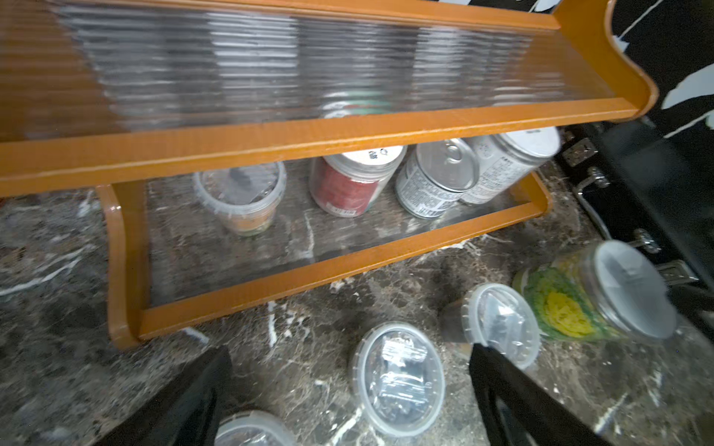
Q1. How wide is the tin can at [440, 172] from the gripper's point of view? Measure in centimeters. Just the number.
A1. 7

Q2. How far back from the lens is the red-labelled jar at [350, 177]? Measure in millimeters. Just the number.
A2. 219

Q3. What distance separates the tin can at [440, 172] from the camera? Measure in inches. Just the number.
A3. 10

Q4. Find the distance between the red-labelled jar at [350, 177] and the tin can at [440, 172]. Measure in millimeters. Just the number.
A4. 105

